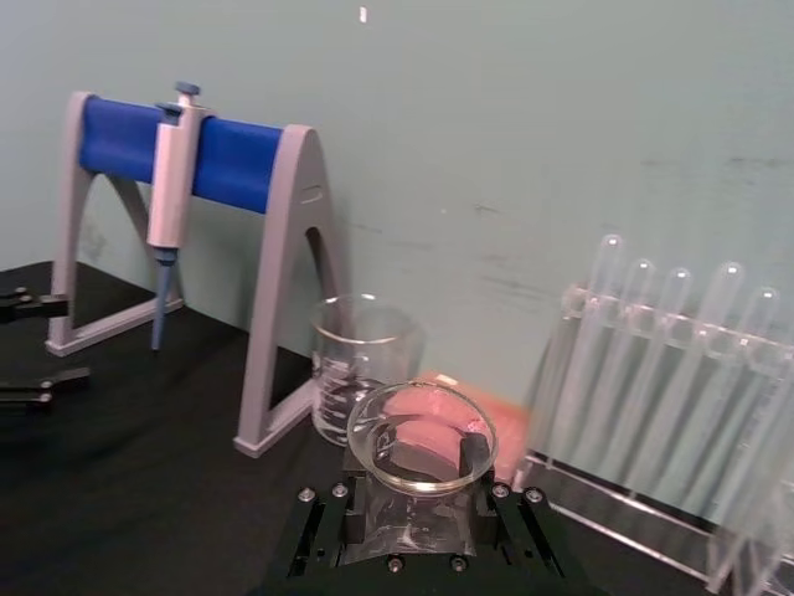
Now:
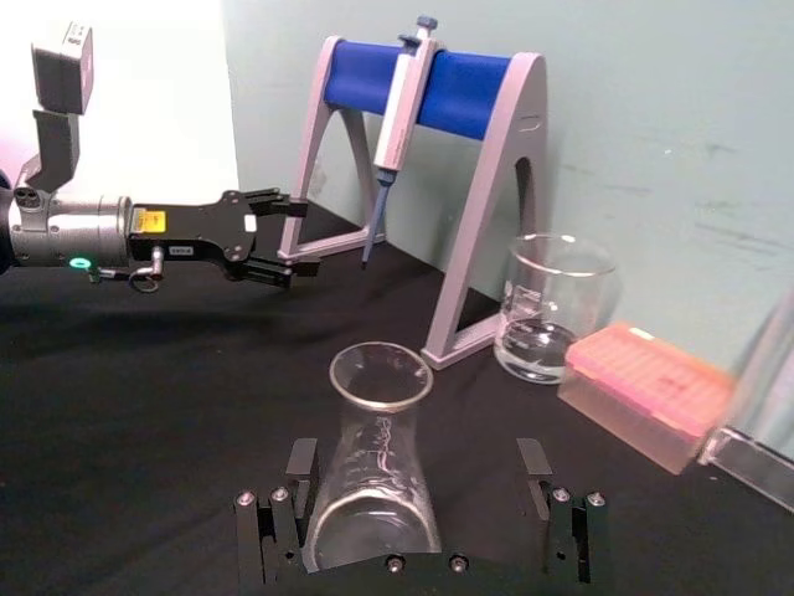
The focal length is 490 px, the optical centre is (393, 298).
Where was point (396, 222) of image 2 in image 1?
[194, 285]
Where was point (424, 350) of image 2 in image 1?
[238, 440]
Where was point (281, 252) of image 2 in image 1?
[50, 345]
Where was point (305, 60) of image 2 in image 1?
[56, 108]
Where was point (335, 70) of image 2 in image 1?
[89, 131]
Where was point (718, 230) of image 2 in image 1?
[495, 280]
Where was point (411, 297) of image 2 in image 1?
[219, 372]
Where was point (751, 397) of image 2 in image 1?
[542, 423]
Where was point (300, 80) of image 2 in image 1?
[53, 130]
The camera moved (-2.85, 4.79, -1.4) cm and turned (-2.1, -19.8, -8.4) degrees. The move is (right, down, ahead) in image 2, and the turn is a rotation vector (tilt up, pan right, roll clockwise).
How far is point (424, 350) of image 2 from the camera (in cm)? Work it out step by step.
Same point in image 1: (238, 440)
Lens distortion: small
Corrected for the turn = (238, 440) rotated by (2.1, 19.8, 8.4) degrees = (396, 403)
Parallax in y = 403 − 350 = 53 px
Pixels from centre = 403 − 298 = 105 px
Depth = (focal length × move down − pixels from centre × move ahead) / parallax = (490 × 4.79 − 105 × (-1.4)) / 53 = (2347.1 − (-147)) / 53 = 2494.1 / 53 = 47.1 cm
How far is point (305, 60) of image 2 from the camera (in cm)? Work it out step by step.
Same point in image 1: (56, 108)
Lens distortion: small
Corrected for the turn = (56, 108) rotated by (2.1, 19.8, 8.4) degrees = (288, 86)
Parallax in y = 86 − 60 = 26 px
Pixels from centre = 86 − 298 = -212 px
Depth = (focal length × move down − pixels from centre × move ahead) / parallax = (490 × 4.79 − (-212) × (-1.4)) / 26 = (2347.1 − 296.8) / 26 = 2050.3 / 26 = 78.9 cm
